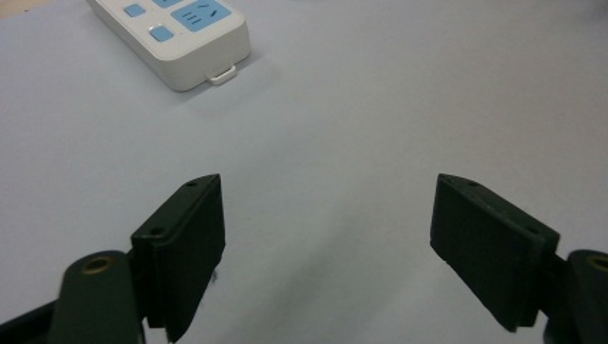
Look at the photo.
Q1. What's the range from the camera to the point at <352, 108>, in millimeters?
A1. 214 mm

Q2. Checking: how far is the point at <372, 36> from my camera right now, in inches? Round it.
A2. 10 in

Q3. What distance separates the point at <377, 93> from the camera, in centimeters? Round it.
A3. 22 cm

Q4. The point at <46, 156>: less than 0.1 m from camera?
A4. no

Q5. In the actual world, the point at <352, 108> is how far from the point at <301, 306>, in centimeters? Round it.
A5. 13 cm

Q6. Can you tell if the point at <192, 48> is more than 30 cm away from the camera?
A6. no

